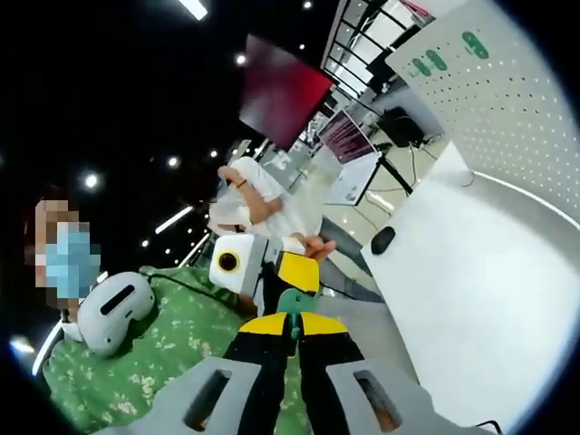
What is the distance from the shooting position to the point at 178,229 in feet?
13.859

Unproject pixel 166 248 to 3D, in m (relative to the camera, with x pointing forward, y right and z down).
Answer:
(4.029, -3.196, 0.617)

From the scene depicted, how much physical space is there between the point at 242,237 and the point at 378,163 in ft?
2.177

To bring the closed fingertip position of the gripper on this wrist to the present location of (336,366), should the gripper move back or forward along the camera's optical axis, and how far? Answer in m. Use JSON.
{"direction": "back", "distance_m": 0.074}

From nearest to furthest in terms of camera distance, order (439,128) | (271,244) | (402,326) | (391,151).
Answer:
(271,244) < (402,326) < (439,128) < (391,151)

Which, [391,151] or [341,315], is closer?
[341,315]

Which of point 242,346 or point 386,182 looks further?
point 386,182

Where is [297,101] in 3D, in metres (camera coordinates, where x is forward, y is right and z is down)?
(0.611, 0.016, -0.457)

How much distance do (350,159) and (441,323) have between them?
32.28 inches

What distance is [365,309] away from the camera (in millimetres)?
388

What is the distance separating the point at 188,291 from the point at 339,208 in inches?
123.58

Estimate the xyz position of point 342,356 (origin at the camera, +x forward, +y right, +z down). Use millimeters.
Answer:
(61, 19, 53)

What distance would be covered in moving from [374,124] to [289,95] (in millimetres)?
4127

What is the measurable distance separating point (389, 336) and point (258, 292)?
0.321m

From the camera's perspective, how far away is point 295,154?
16.187 ft

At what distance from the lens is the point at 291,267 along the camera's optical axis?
0.135m

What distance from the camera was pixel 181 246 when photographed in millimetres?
4586

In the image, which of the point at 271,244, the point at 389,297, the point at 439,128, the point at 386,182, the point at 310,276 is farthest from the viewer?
the point at 386,182

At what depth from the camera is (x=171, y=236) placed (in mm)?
4070

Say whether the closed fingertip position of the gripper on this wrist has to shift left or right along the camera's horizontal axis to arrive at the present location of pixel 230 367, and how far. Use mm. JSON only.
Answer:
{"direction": "left", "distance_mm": 33}

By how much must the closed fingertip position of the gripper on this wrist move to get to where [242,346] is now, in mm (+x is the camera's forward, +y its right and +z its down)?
(-61, -33, -4)

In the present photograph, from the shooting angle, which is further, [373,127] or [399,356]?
[373,127]

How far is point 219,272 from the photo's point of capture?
215 mm

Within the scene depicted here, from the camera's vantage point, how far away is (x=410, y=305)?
1.111ft

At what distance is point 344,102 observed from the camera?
4629mm

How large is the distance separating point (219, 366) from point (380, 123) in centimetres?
286.8

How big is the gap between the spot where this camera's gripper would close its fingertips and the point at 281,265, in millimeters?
37
